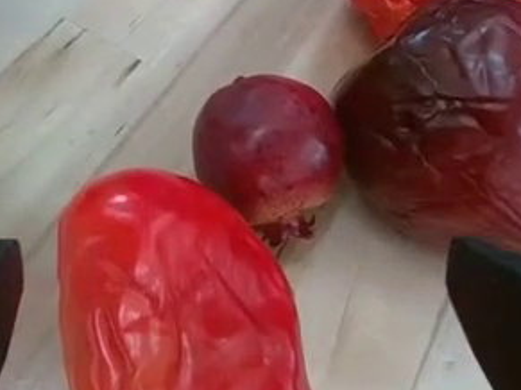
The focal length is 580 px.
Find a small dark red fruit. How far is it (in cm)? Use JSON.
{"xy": [271, 152], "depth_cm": 16.8}
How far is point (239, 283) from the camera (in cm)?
12.7
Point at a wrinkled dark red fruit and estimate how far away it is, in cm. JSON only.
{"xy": [491, 124], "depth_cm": 15.4}
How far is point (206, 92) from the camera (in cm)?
22.5
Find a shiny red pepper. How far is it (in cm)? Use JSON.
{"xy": [187, 337], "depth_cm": 12.1}
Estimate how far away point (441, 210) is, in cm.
16.8
